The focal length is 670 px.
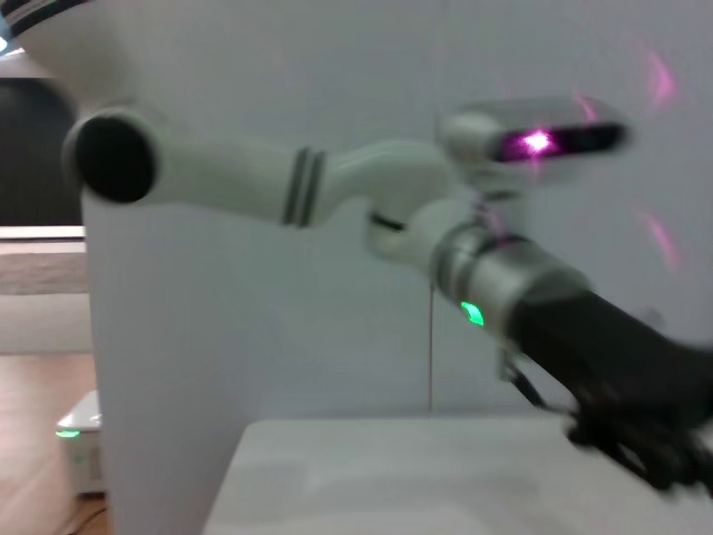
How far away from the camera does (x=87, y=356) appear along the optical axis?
3.675 metres

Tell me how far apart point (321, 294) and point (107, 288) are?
0.770ft

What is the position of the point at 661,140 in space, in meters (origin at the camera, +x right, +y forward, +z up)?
(0.334, 0.765, 0.145)

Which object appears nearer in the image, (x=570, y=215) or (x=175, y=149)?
(x=175, y=149)

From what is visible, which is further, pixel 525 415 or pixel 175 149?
pixel 525 415

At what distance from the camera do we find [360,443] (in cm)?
73.2

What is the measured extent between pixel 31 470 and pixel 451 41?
87.34 inches

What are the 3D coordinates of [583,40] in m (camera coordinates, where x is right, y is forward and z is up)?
(0.237, 0.735, 0.248)

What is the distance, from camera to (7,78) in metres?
5.106

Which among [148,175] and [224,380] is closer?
[148,175]

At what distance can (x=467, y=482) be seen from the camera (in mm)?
644

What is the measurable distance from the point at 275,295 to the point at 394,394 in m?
0.185

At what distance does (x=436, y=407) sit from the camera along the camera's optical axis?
2.662ft

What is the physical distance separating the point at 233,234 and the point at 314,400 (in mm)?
218

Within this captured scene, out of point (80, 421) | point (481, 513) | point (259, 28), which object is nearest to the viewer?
point (481, 513)

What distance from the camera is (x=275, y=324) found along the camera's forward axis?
0.772 meters

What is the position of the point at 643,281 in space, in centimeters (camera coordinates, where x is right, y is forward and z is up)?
(32.8, 79.8, -1.3)

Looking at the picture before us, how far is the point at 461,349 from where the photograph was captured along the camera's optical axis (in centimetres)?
79.8

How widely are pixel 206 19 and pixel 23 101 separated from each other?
16.751 feet

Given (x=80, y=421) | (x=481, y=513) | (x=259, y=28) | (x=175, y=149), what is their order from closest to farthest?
(x=175, y=149) < (x=481, y=513) < (x=259, y=28) < (x=80, y=421)

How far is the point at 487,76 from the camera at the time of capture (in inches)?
28.92

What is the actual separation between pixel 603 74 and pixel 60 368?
3.334 metres

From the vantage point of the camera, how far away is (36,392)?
10.182ft
